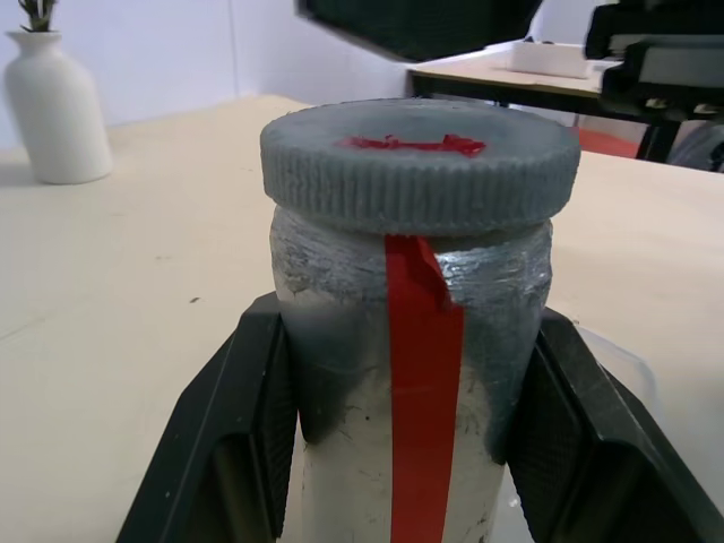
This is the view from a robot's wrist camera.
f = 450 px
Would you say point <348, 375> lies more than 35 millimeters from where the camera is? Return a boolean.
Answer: true
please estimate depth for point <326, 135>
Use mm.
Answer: approximately 64 millimeters
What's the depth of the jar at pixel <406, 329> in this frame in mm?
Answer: approximately 60 millimeters
